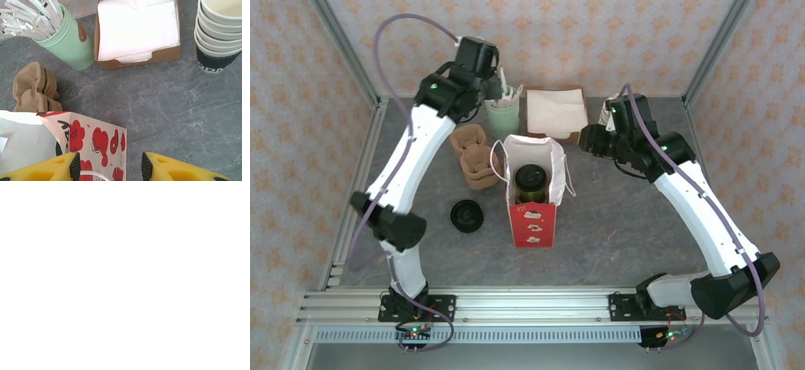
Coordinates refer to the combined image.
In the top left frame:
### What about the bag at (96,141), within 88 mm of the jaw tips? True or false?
False.

